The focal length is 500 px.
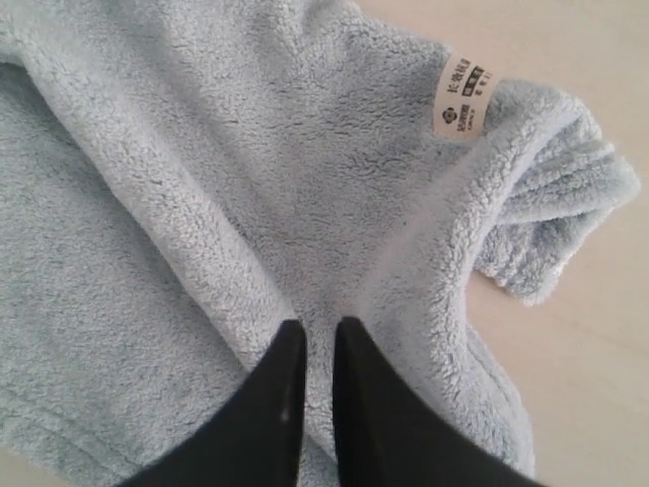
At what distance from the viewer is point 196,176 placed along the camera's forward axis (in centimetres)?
22.1

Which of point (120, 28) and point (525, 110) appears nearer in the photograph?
point (525, 110)

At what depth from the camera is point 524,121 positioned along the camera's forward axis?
18.2 centimetres

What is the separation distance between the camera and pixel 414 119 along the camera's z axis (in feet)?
0.702

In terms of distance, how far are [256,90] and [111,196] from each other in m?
0.080

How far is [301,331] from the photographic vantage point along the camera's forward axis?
10.7 cm

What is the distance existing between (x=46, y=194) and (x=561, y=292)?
0.230 m

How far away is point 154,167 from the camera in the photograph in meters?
0.196

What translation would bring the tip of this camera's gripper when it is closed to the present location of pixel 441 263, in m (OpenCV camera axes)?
(0.043, -0.018, 0.058)

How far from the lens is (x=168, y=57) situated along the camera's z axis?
222mm

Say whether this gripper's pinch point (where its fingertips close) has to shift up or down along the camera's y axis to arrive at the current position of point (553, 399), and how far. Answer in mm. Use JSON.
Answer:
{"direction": "down", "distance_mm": 45}

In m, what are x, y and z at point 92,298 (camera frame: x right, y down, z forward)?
(-0.101, 0.033, 0.221)

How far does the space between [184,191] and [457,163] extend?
4.29 inches

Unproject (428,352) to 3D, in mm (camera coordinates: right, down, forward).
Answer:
(38, 46, 180)

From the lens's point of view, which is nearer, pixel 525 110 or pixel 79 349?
pixel 525 110

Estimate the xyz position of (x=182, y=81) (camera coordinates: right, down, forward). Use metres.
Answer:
(-0.062, -0.062, 0.222)

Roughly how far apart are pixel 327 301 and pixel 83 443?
12.1 cm

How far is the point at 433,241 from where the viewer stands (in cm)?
18.4

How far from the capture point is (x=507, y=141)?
0.598 feet

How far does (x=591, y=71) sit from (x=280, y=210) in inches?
5.83

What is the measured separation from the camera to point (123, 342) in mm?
220

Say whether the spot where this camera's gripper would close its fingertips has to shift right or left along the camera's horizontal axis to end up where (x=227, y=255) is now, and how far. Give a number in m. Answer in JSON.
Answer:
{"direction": "left", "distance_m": 0.038}

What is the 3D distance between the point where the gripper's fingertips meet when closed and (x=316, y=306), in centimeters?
9.9

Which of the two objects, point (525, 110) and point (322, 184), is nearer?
point (525, 110)

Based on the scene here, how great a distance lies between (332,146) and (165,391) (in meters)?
0.129
